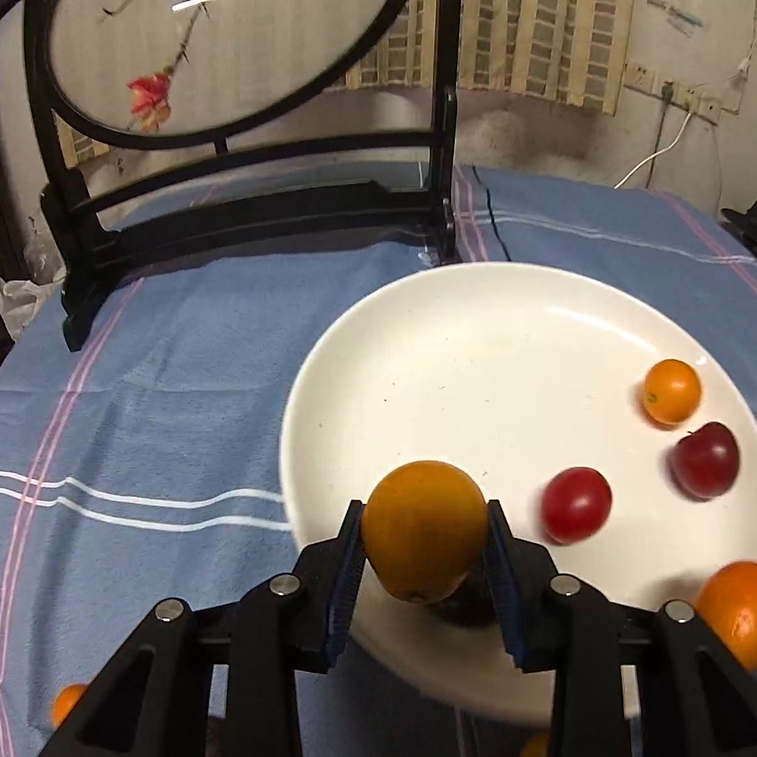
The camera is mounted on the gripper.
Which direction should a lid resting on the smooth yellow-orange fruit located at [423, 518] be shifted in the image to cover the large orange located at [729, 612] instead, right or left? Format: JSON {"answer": "right"}
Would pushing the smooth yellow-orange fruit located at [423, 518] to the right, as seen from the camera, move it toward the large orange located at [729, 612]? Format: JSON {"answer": "yes"}
